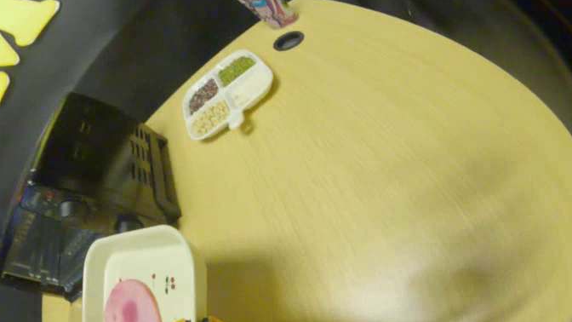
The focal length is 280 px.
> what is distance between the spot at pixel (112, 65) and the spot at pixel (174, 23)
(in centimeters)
17.5
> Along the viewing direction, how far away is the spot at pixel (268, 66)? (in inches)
15.0
